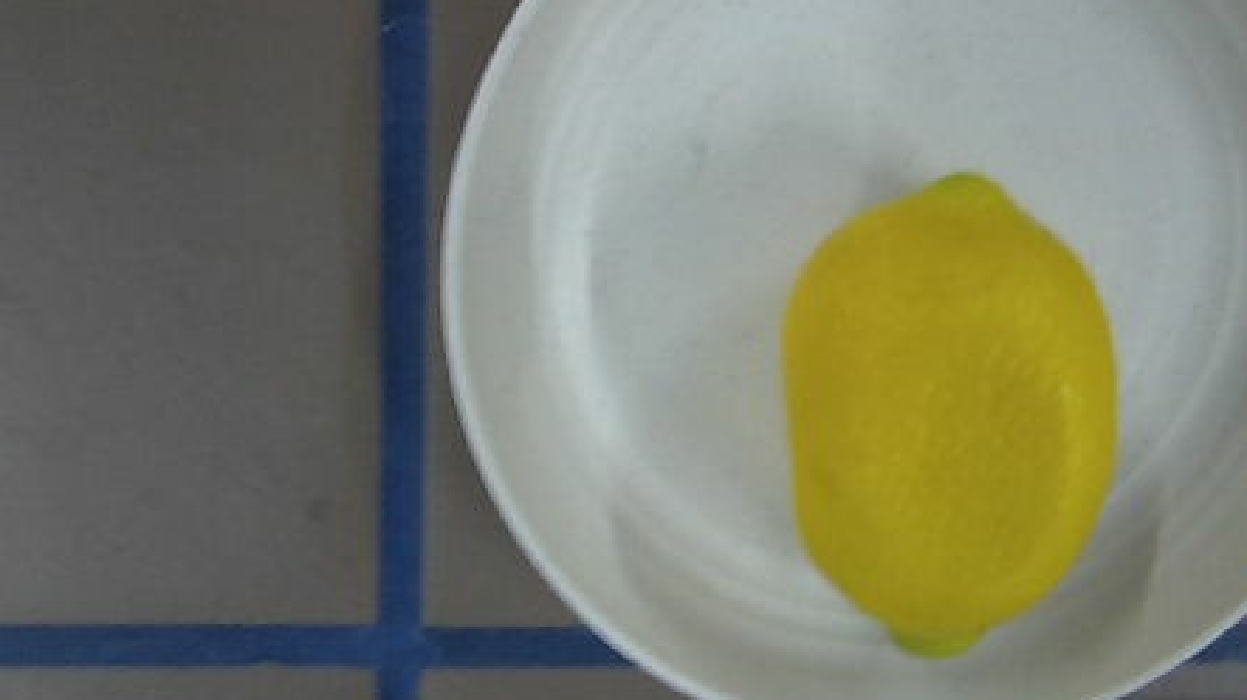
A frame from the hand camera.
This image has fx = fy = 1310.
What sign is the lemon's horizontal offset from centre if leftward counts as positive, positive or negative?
negative
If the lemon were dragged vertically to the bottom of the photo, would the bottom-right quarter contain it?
yes
